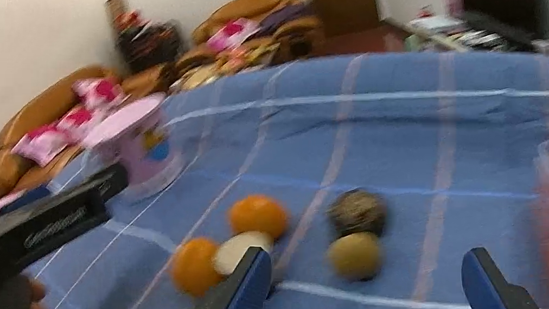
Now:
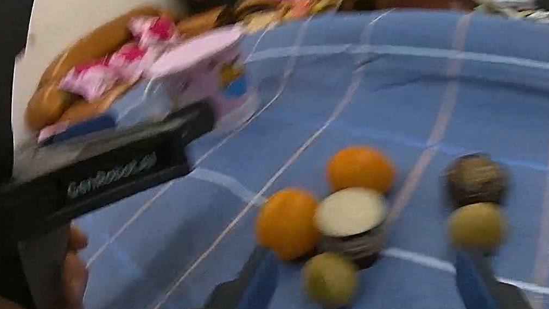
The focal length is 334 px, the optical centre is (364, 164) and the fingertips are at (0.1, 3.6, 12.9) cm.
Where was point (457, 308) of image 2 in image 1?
out of view
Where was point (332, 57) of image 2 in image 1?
[242, 113]
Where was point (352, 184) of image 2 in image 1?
[248, 228]
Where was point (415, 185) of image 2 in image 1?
[309, 223]
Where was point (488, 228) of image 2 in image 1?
[362, 255]
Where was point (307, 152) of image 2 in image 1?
[221, 203]
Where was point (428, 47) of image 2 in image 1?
[322, 94]
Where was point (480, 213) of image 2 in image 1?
[354, 243]
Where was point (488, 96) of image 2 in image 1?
[379, 132]
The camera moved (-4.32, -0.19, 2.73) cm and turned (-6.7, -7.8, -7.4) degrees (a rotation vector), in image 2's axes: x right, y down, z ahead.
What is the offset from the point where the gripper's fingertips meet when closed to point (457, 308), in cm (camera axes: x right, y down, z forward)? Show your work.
Same point in image 1: out of view, so can't triangulate
Depth by eye ≈ 14.2 cm
Right of the camera ≈ 4.4 cm
Down from the camera ≈ 6.7 cm
Offset = (right, down, depth) − fingertips = (4.4, 6.7, 14.2) − (0.1, 3.6, 12.9) = (4.3, 3.1, 1.3) cm
Would closing now pinch that exact spot? no
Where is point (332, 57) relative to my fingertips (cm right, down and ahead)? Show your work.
Same point in image 1: (242, 113)
Lens distortion: too large to triangulate
Depth by eye ≈ 32.3 cm
Right of the camera ≈ -3.2 cm
Down from the camera ≈ -10.7 cm
Offset = (right, down, depth) − fingertips = (-3.2, -10.7, 32.3) − (0.1, 3.6, 12.9) = (-3.3, -14.3, 19.4) cm
Would closing now pinch that exact spot? no
